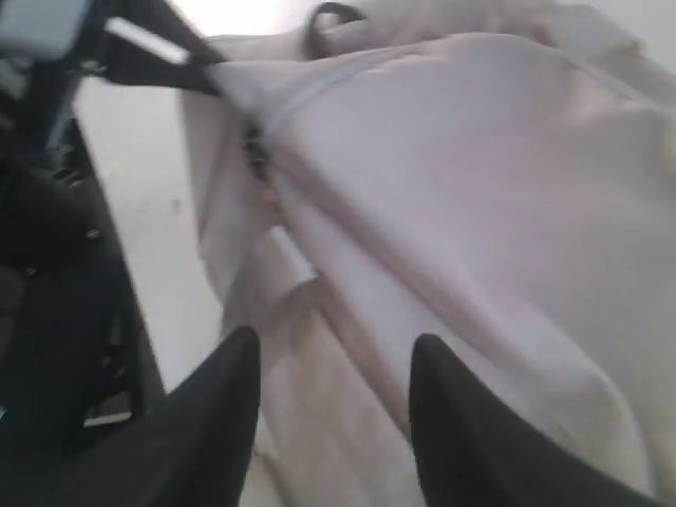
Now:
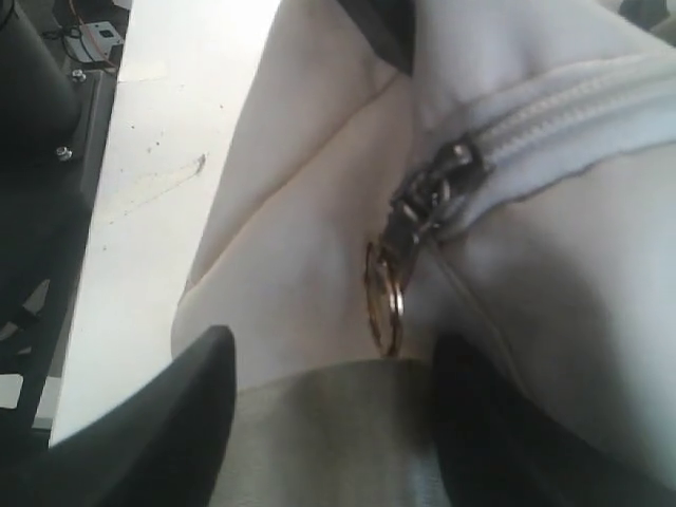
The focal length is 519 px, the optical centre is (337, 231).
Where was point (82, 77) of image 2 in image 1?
[79, 185]
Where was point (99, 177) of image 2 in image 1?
[118, 239]
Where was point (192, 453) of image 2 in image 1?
on the gripper
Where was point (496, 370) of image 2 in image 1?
on the gripper
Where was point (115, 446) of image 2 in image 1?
on the gripper
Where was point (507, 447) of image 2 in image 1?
on the gripper
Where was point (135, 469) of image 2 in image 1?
on the gripper
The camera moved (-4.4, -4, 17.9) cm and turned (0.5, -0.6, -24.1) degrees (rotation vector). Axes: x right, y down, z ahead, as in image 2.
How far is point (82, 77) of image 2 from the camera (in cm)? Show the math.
Match in image 1: (79, 185)
Lens distortion: small
Corrected for the turn = (79, 185) rotated by (-0.5, 0.6, 24.1) degrees = (126, 90)
Parallax in x = 126 − 82 = 44 px
Pixels from centre = 126 − 337 = -211 px
Depth = (focal length × move right − pixels from centre × move ahead) ÷ parallax = (519 × (-4.4) − (-211) × 17.9) ÷ 44 = (-2283.6 − (-3776.9)) ÷ 44 = 1493.3 ÷ 44 = 33.9 cm
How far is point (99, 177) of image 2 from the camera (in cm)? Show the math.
Match in image 1: (118, 239)
Lens distortion: small
Corrected for the turn = (118, 239) rotated by (-0.5, 0.6, 24.1) degrees = (139, 155)
Parallax in x = 139 − 99 = 40 px
Pixels from centre = 139 − 337 = -198 px
Depth = (focal length × move right − pixels from centre × move ahead) ÷ parallax = (519 × (-4.4) − (-198) × 17.9) ÷ 40 = (-2283.6 − (-3544.2)) ÷ 40 = 1260.6 ÷ 40 = 31.5 cm
